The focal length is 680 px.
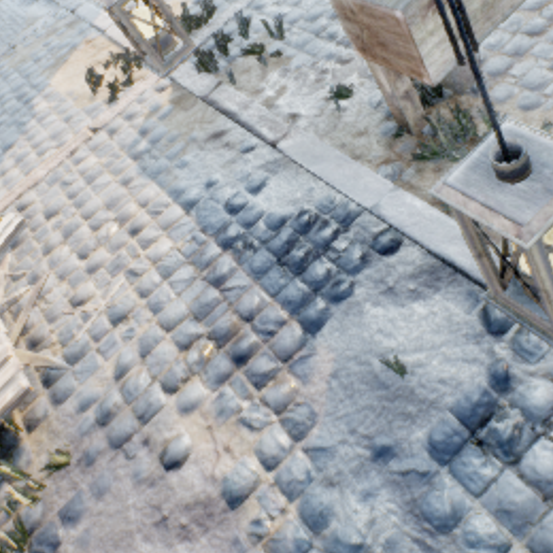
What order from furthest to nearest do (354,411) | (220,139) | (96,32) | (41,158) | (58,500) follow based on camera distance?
(96,32)
(41,158)
(220,139)
(58,500)
(354,411)

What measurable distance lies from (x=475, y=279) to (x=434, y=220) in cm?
59

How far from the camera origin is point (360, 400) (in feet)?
14.1

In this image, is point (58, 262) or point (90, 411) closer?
point (90, 411)

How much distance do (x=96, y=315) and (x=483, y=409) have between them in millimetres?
3312

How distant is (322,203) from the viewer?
212 inches

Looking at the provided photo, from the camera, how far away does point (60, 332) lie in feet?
19.6

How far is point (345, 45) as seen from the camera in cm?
644

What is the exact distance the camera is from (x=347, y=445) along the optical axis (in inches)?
165

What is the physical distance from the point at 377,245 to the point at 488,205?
3341mm

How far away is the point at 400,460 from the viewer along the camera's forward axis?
398 centimetres

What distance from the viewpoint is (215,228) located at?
5804mm

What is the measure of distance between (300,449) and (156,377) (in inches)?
54.4

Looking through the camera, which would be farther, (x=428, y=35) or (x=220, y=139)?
(x=220, y=139)

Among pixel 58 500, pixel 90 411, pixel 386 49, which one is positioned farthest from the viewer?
pixel 90 411

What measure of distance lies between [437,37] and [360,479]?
320cm

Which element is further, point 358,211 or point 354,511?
point 358,211

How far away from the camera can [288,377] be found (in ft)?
15.2

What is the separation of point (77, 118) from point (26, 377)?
12.4 ft

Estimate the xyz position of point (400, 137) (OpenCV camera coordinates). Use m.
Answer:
(1.01, -1.15, 5.37)

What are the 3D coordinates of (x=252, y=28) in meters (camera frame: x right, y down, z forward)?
(-0.28, -2.87, 7.47)

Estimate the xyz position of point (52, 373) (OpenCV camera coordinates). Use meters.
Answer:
(-1.79, 0.72, 5.75)

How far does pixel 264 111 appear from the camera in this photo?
6329 millimetres
